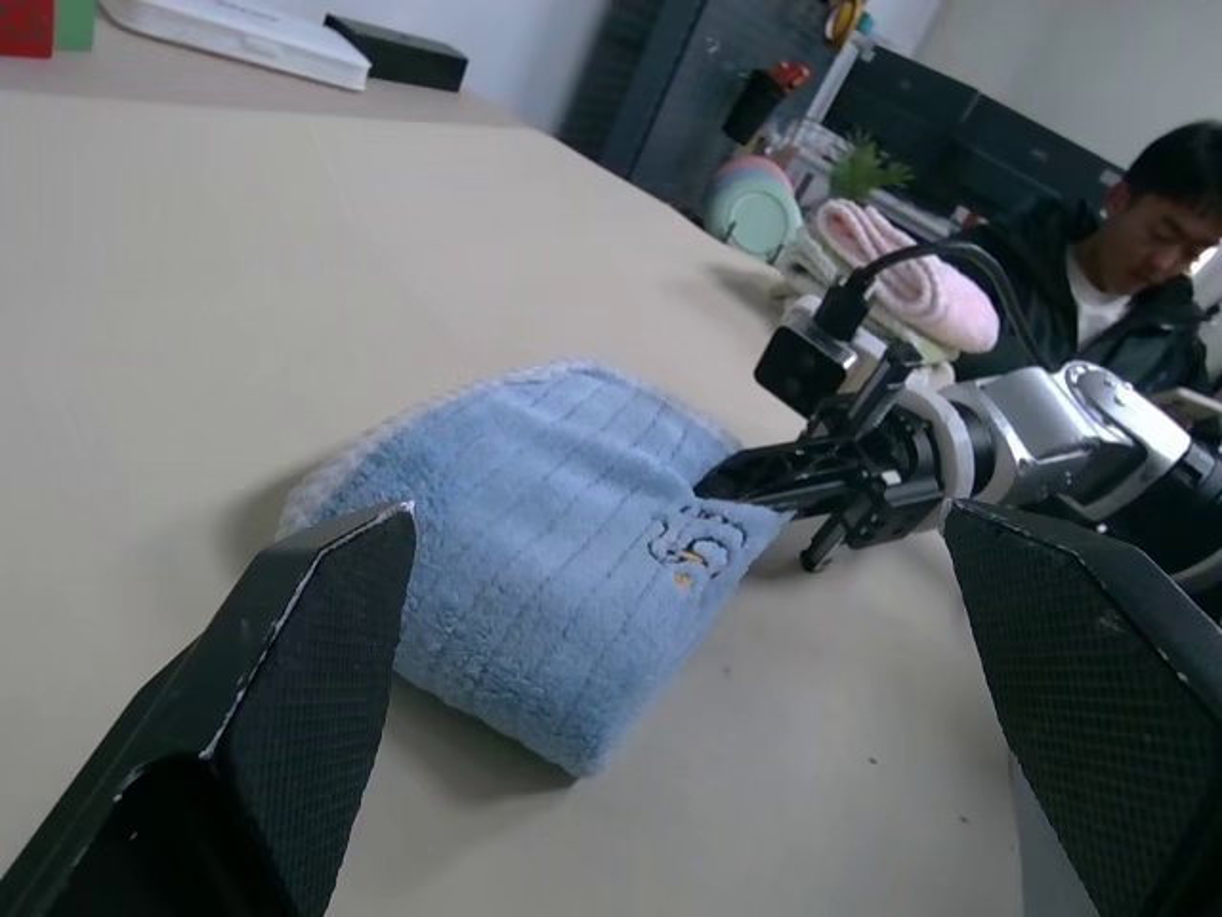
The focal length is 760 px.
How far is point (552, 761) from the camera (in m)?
0.201
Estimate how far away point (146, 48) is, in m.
0.540
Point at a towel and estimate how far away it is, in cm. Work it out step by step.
Pixel: (575, 572)
Edge pixels: (381, 426), (696, 648)
Apparent size = √((696 - 381)² + (648 - 426)²) = 385 px
Real size ≈ 12.4 cm
Depth = focal length × real size / apparent size = 760 × 12.4 / 385 = 24.5 cm
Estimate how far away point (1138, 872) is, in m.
0.064
